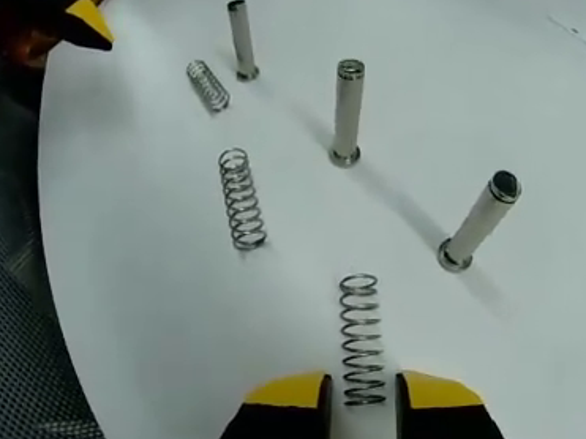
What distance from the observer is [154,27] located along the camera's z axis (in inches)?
11.88

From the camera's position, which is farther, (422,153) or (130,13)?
(130,13)

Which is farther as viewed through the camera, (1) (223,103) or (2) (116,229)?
(1) (223,103)

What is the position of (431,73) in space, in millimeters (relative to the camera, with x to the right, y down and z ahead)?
(97, -109, 213)

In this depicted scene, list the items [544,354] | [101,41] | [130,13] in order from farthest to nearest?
[130,13] → [101,41] → [544,354]

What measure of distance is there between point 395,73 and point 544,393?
0.218 metres

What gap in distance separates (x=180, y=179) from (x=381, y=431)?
16.0 centimetres

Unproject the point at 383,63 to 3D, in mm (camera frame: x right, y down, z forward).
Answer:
(62, -115, 221)

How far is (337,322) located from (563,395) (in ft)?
0.368

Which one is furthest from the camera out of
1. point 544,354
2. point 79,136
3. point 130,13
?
point 130,13

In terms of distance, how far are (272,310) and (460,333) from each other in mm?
81

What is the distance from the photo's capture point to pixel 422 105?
19.5cm

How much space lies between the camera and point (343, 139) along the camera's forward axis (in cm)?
16.1

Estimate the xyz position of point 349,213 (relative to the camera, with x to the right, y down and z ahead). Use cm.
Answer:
(2.7, -0.3, 15.8)

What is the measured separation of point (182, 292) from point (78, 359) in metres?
0.073

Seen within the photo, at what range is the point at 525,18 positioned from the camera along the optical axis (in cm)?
28.0

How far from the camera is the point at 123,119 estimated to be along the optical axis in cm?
21.9

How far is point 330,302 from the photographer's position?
13.7 cm

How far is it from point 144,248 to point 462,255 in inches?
6.01

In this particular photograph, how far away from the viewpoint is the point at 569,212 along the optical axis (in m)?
0.144

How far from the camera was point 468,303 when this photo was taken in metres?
0.128

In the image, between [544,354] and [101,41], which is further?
[101,41]

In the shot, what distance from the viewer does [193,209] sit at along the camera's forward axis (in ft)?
0.557
